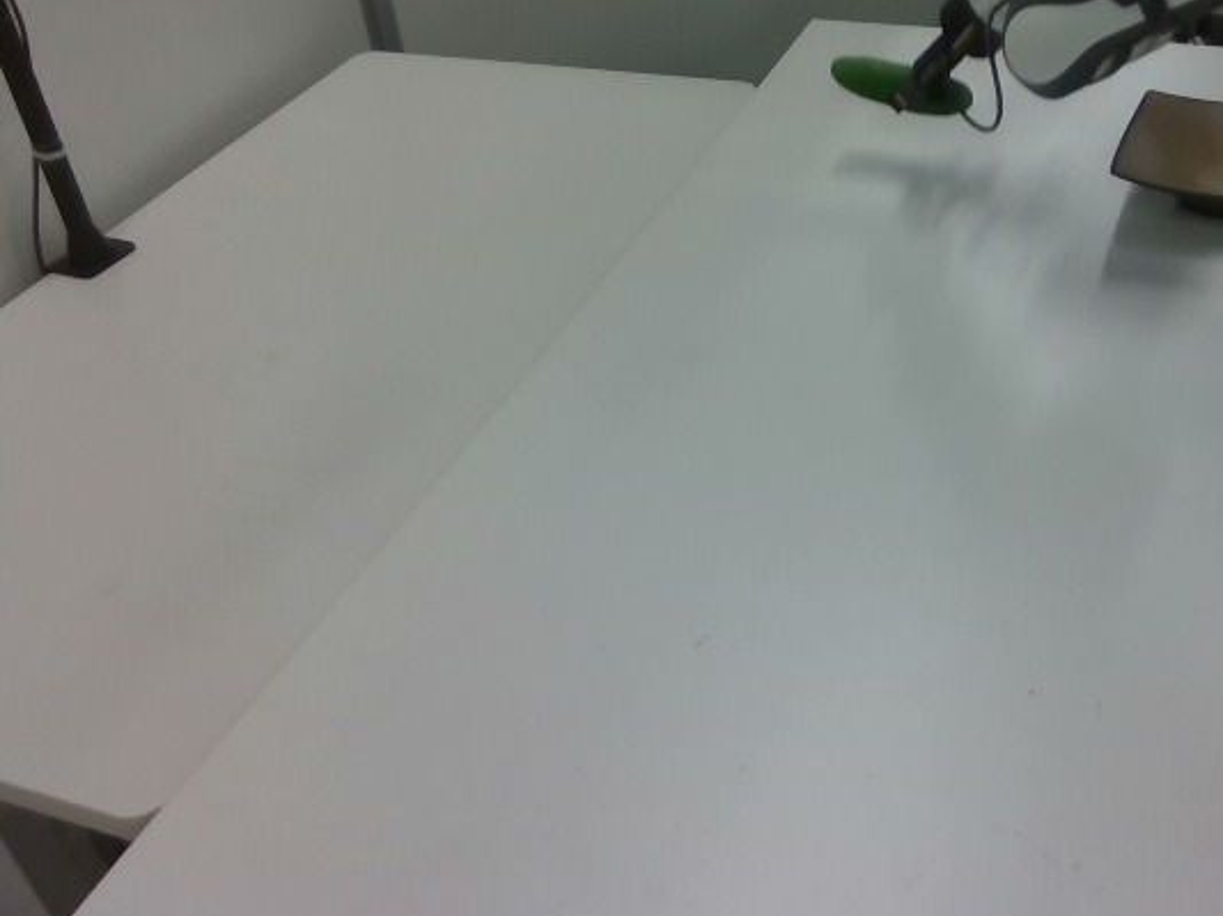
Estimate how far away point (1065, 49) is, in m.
1.193
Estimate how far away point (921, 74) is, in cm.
141.0
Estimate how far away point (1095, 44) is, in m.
1.179
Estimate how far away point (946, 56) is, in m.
1.415
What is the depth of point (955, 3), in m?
1.380
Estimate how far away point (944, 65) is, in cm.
141.7
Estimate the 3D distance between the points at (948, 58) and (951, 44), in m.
0.017
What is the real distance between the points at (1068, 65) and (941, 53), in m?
0.236
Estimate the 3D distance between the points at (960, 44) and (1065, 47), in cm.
21.7
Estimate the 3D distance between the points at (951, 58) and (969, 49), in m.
0.024
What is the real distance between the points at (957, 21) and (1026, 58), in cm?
18.2
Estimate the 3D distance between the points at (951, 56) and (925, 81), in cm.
3.5
